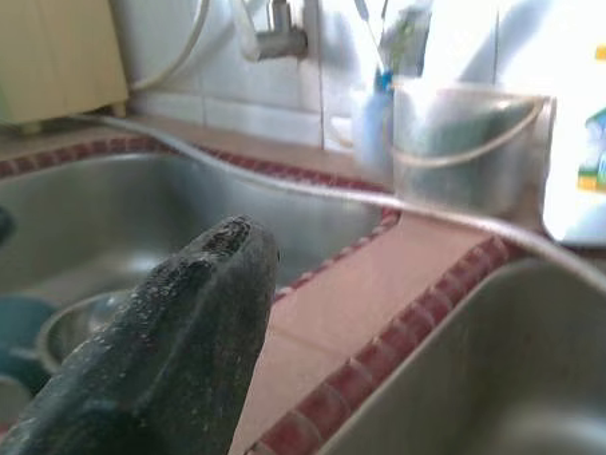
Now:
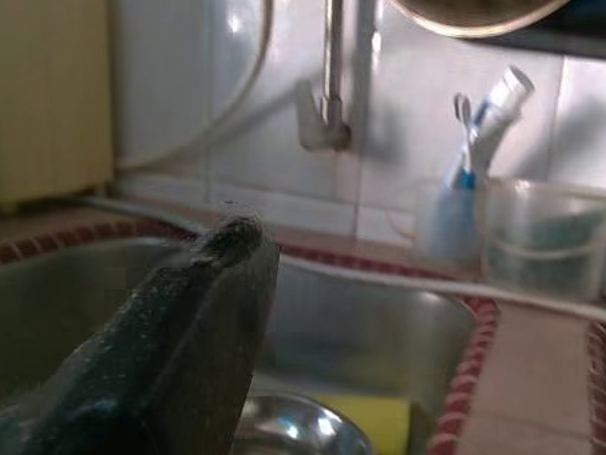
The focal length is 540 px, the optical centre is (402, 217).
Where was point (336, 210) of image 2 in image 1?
[305, 120]
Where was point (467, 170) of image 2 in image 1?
[383, 73]
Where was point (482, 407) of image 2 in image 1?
hidden
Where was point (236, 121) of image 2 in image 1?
[213, 35]
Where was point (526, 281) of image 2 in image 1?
[427, 192]
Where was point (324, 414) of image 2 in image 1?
hidden
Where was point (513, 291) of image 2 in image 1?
[415, 202]
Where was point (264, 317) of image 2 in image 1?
on the gripper
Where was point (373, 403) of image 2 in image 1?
hidden
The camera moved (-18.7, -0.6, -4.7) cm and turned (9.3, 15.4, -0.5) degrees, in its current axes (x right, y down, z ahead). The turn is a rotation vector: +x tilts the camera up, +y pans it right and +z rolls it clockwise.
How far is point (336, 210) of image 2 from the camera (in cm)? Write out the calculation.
Match in image 1: (305, 120)
Lens distortion: small
Without the rotation = (305, 120) rotated by (-9.3, -15.4, 0.5) degrees = (147, 203)
Disparity in x = 147 - 336 = -189 px
Pixels from centre = 147 - 402 = -255 px
Depth = (focal length × move right - pixels from centre × move ahead) / disparity = (540 × (-18.7) - (-255) × (-4.7)) / (-189) = (-10098 - 1198.5) / (-189) = -11296.5 / (-189) = 59.8 cm
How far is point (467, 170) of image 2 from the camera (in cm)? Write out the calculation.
Match in image 1: (383, 73)
Lens distortion: small
Without the rotation = (383, 73) rotated by (-9.3, -15.4, 0.5) degrees = (236, 159)
Disparity in x = 236 - 467 = -231 px
Pixels from centre = 236 - 402 = -166 px
Depth = (focal length × move right - pixels from centre × move ahead) / disparity = (540 × (-18.7) - (-166) × (-4.7)) / (-231) = (-10098 - 780.2) / (-231) = -10878.2 / (-231) = 47.1 cm
